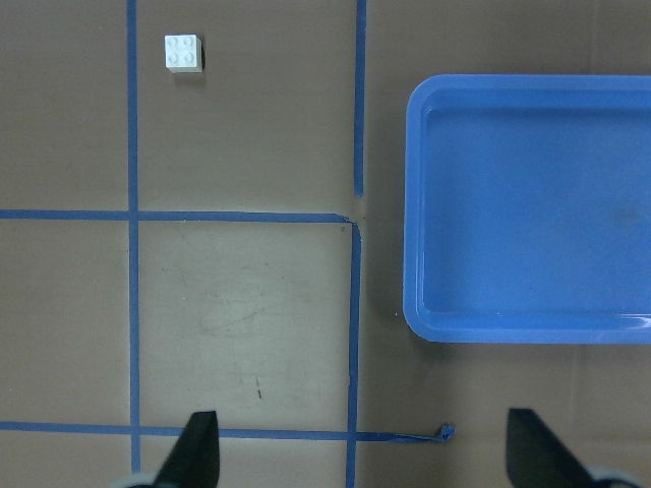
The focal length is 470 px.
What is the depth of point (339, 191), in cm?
50.2
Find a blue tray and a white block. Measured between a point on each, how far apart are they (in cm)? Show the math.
Blue tray: pixel (527, 192), depth: about 49.5 cm
White block: pixel (181, 48), depth: about 47.9 cm
Difference across the image: about 38.6 cm
Depth difference = 49.5 - 47.9 = 1.6 cm
Total distance = sqrt(difference across the image^2 + depth difference^2) = sqrt(38.6^2 + 1.6^2) = 38.6 cm
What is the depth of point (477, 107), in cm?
48.9
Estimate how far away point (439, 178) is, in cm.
49.6
